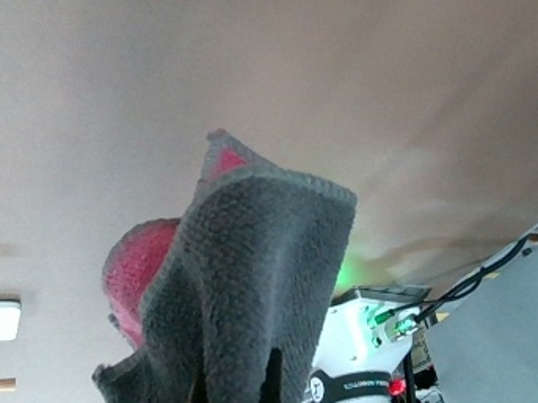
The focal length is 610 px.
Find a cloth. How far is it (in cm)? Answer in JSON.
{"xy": [242, 283], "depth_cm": 13.5}
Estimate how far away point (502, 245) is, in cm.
93.6
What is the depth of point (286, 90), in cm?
53.7
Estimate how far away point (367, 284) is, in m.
0.96
